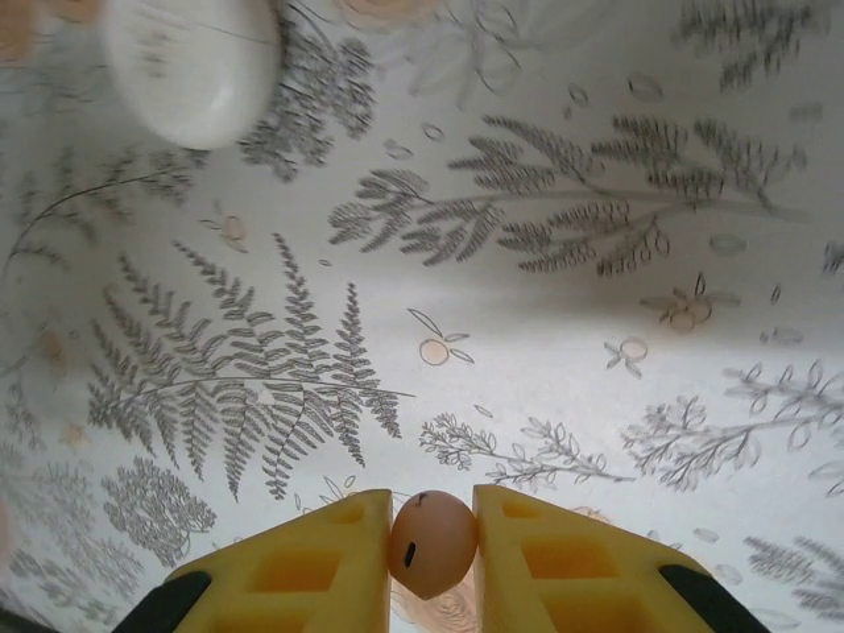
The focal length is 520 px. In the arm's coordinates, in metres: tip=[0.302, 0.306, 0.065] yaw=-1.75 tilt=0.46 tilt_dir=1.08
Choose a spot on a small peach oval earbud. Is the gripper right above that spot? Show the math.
Small peach oval earbud: pixel (433, 541)
Going straight down, the gripper lands at: (432, 512)
Offset right in the picture ≈ 0.005 m
Offset up in the picture ≈ 0.005 m, ignoring height (the point only appears below the landing spot because of the viewpoint)
Picture right, in the arm's axes = (cos(yaw), sin(yaw)) = (cos(-1.75), sin(-1.75)) = (-0.178, -0.984)
Picture up, in the arm's axes = (-sin(yaw), cos(yaw)) = (0.984, -0.178)
Move = offset right * picture right + offset up * picture up = 0.005 * (-0.178, -0.984) + 0.005 * (0.984, -0.178) = (0.004, -0.006) m
Goal = tip + move = (0.302, 0.306) + (0.004, -0.006) = (0.306, 0.300) m
Distance to move = sqrt(0.004^2 + (-0.006)^2) = 0.007 m
Lined up (within 0.02 m)? 0.007 < 0.02, so yes
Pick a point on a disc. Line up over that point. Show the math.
Disc: pixel (191, 65)
Going straight down, the gripper lands at: (432, 512)
Offset right in the picture ≈ -0.075 m
Offset up in the picture ≈ 0.084 m
Picture right, in the arm's axes = (cos(yaw), sin(yaw)) = (cos(-1.75), sin(-1.75)) = (-0.178, -0.984)
Picture up, in the arm's axes = (-sin(yaw), cos(yaw)) = (0.984, -0.178)
Move = offset right * picture right + offset up * picture up = -0.075 * (-0.178, -0.984) + 0.084 * (0.984, -0.178) = (0.096, 0.059) m
Goal = tip + move = (0.302, 0.306) + (0.096, 0.059) = (0.398, 0.365) m
Distance to move = sqrt(0.096^2 + 0.059^2) = 0.113 m
Lined up before moving (within 0.02 m)? 0.113 >= 0.02, so no
